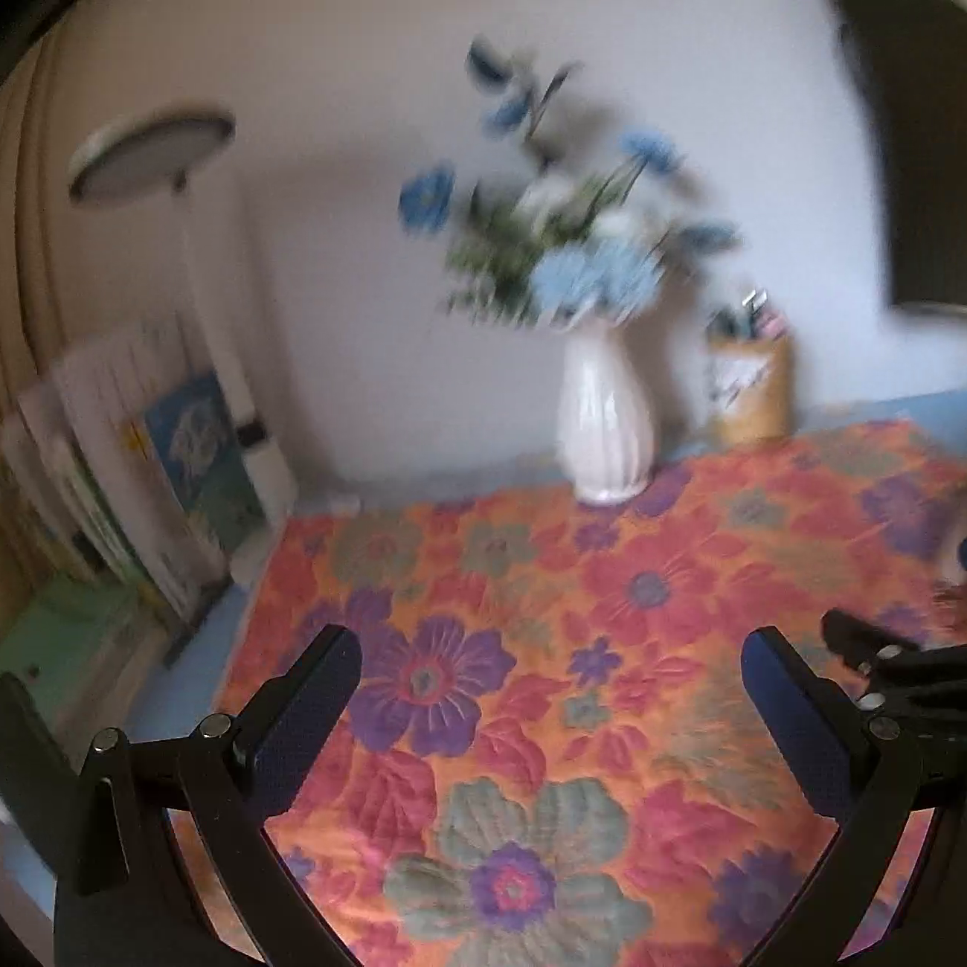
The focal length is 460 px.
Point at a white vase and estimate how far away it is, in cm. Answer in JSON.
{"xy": [608, 428], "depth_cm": 37.4}
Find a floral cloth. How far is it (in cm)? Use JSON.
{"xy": [550, 773], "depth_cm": 20.5}
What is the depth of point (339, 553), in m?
0.398
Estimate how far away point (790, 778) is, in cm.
17.2
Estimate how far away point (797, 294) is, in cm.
44.6
